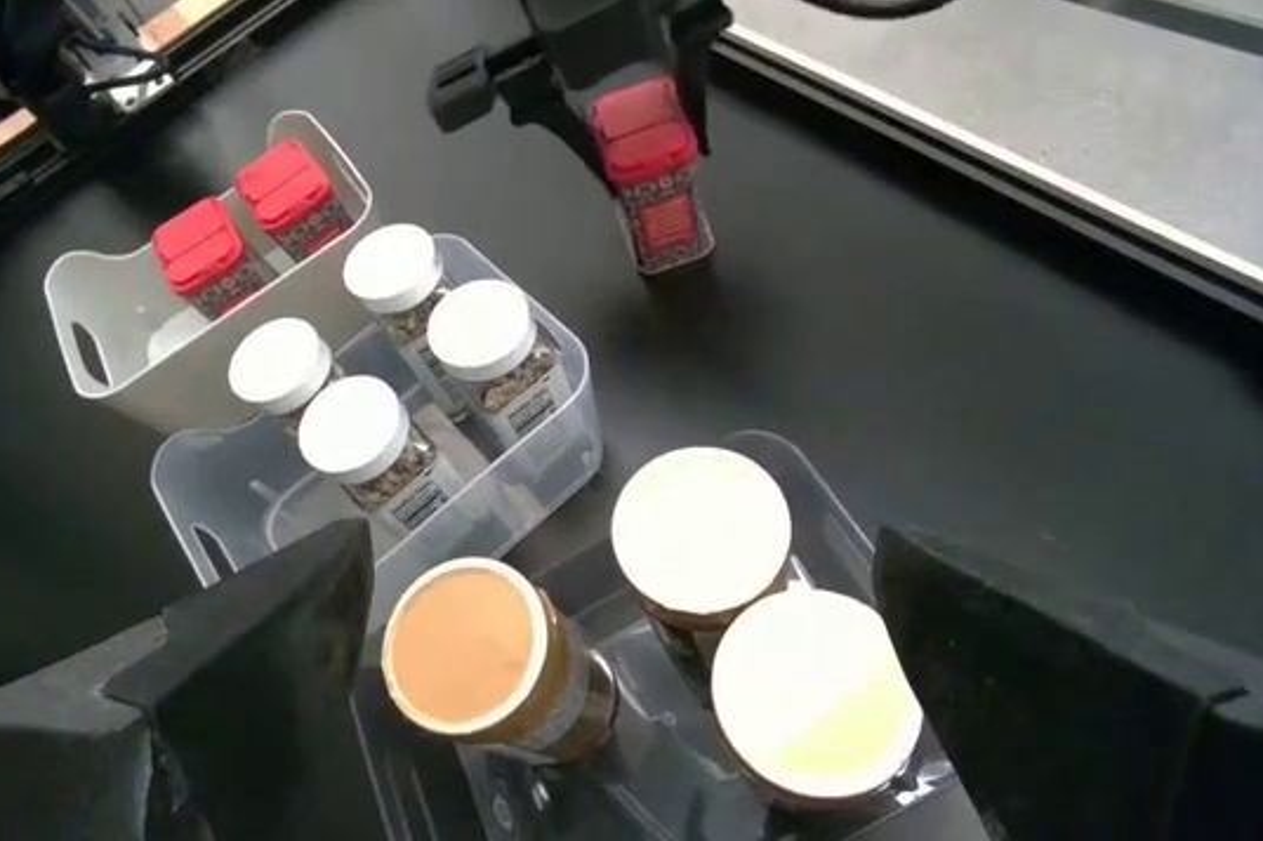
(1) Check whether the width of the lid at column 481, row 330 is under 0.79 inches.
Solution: no
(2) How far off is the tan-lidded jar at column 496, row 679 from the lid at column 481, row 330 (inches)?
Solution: 5.6 inches
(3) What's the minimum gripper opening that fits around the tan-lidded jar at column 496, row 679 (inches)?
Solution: 2.0 inches
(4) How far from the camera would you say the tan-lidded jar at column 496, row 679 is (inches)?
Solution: 9.4 inches
